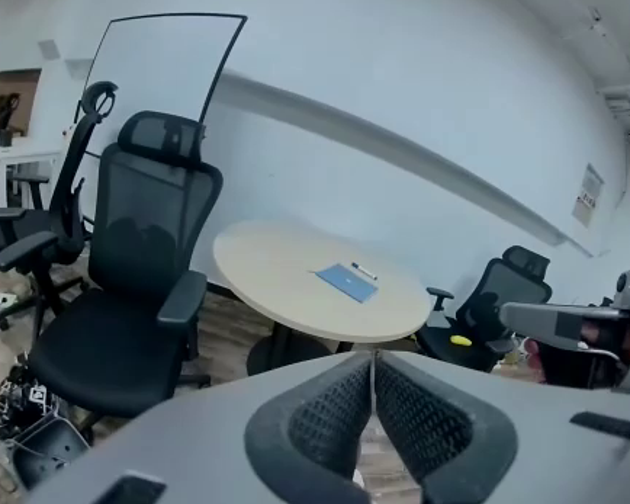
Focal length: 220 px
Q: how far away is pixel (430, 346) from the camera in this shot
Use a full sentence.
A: Along the camera's viewing axis, pixel (430, 346) is 1144 millimetres out.
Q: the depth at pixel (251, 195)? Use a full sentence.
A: From the viewpoint of this photo, pixel (251, 195) is 1502 millimetres away.
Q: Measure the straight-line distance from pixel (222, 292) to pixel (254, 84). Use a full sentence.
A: The estimated distance from pixel (254, 84) to pixel (222, 292) is 1517 millimetres.
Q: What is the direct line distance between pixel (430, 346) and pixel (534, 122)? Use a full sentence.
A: Measured point to point, pixel (430, 346) and pixel (534, 122) are 1857 millimetres apart.
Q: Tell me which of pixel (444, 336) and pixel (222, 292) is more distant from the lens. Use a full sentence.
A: Of pixel (444, 336) and pixel (222, 292), the one with the larger depth is pixel (222, 292).
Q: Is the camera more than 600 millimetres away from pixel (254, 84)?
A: Yes.
